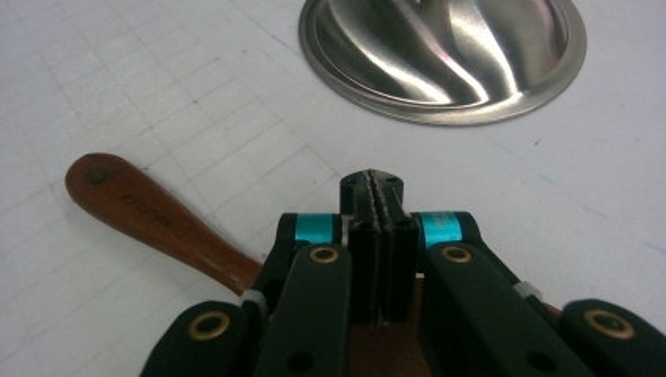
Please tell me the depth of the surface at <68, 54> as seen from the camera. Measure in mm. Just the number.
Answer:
190
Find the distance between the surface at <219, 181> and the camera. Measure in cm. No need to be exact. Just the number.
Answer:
14
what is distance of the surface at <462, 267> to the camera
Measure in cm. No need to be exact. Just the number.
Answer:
6
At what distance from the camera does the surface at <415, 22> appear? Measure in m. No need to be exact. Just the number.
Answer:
0.17
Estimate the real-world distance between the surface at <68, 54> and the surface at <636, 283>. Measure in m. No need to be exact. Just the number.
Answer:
0.28
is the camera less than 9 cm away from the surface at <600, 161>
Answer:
No
